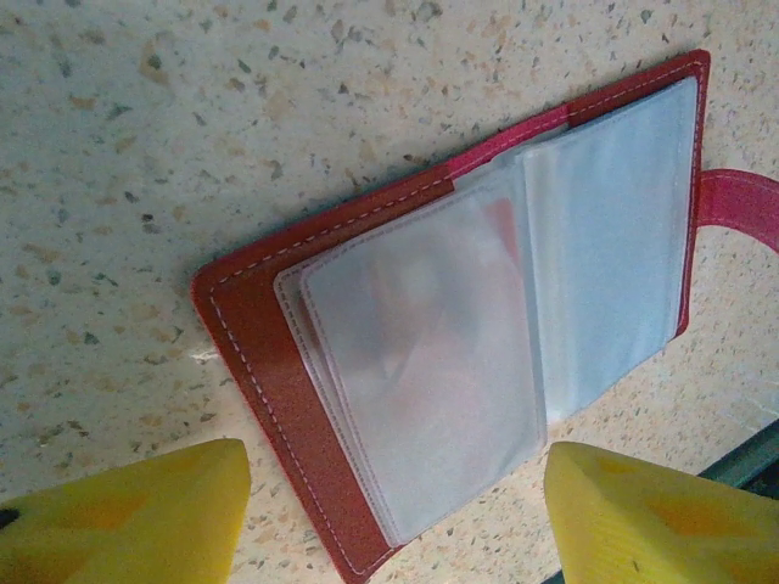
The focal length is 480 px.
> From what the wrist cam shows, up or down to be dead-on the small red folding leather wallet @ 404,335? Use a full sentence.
In the camera picture, the vertical way to aim at the small red folding leather wallet @ 404,335 is up.
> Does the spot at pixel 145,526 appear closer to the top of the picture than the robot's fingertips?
No.
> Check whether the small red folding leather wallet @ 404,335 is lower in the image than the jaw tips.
No.
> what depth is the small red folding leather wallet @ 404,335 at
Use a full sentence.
Seen from the camera, the small red folding leather wallet @ 404,335 lies at a depth of 10.8 cm.
